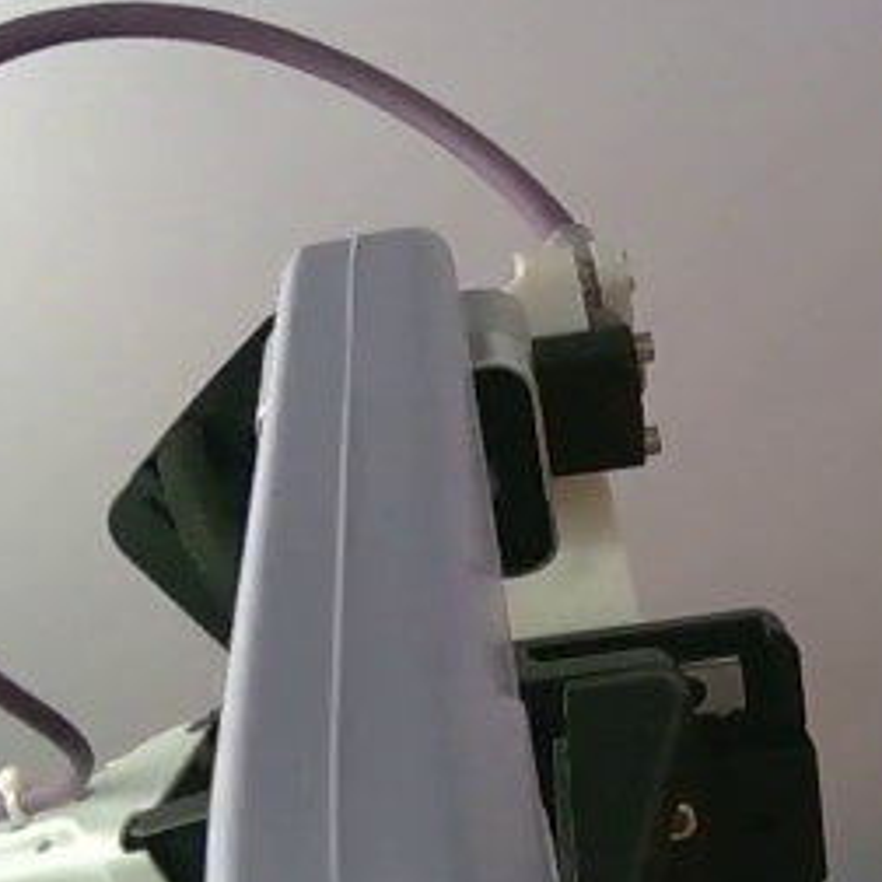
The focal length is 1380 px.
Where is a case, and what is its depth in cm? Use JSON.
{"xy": [404, 810], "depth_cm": 6.7}
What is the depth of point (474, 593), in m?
0.082
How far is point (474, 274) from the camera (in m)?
0.681
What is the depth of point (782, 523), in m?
0.740
